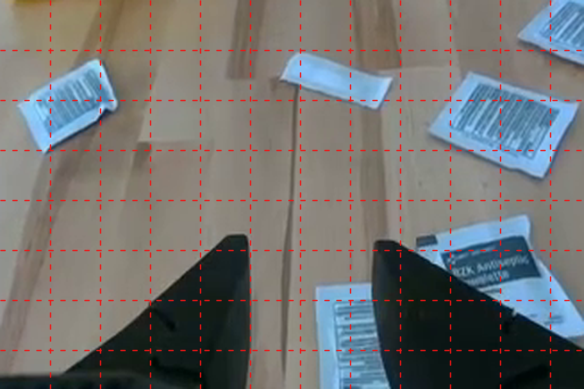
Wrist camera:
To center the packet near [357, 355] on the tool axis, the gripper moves 2.6cm right and 9.3cm down.
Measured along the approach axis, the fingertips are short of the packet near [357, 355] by 8.9cm.
